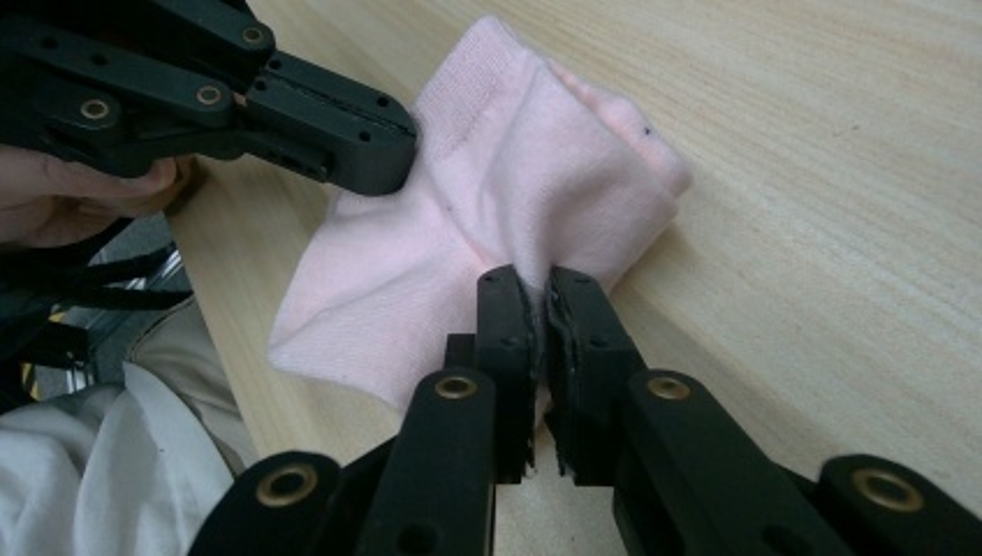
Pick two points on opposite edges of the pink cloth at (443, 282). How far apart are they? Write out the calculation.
True size ≈ 7.1 cm
Edges: (359, 388), (599, 88)
Apparent size = √((599 − 359)² + (388 − 88)²) = 384 px
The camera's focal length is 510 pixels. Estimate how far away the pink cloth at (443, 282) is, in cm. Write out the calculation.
Depth = focal length × true size ÷ apparent size = 510 × 7.1 ÷ 384 = 9.4 cm
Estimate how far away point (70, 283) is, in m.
0.22
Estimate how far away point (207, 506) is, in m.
0.20
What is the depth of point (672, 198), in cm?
9.3
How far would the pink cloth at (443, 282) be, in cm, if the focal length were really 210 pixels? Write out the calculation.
Depth = focal length × true size ÷ apparent size = 210 × 7.1 ÷ 384 = 3.9 cm
